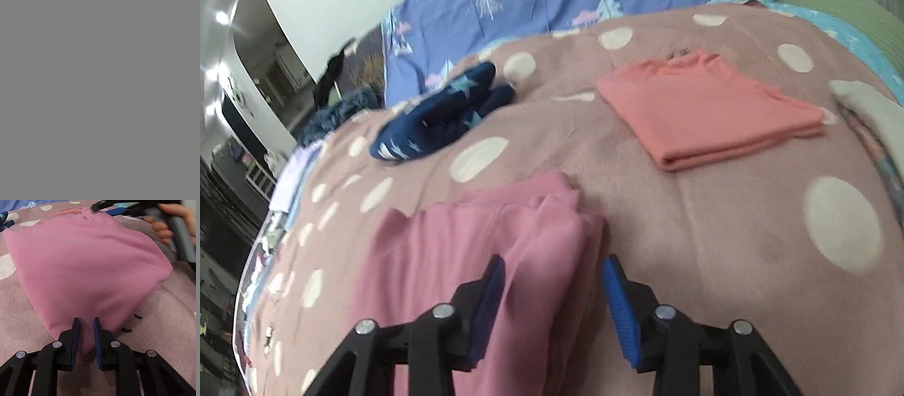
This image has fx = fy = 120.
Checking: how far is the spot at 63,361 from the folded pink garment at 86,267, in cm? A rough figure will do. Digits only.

11

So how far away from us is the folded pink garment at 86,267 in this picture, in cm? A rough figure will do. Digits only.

14

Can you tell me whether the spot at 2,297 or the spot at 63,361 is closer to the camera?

spot at 63,361

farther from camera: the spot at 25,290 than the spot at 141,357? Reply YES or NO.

YES

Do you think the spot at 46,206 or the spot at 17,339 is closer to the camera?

spot at 17,339

